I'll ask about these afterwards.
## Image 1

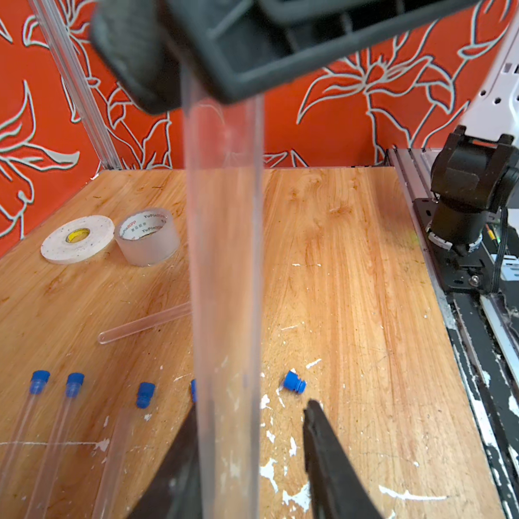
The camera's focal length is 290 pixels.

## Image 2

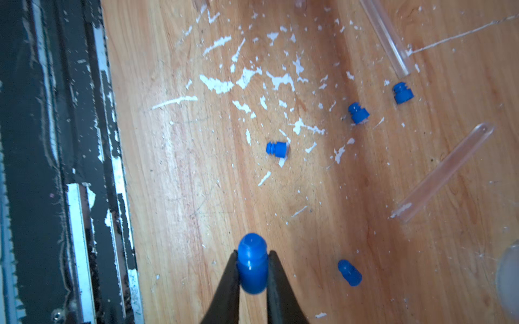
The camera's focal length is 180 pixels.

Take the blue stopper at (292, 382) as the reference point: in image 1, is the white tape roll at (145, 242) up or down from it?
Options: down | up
up
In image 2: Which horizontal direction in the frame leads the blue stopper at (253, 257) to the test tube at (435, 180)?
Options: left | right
right
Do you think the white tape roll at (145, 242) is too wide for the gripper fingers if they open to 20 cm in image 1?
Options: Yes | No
No
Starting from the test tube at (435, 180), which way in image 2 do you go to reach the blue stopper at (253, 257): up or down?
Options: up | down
down
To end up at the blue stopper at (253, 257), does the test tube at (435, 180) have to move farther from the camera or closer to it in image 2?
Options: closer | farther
closer
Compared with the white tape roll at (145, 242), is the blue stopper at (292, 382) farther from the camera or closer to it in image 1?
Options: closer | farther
closer
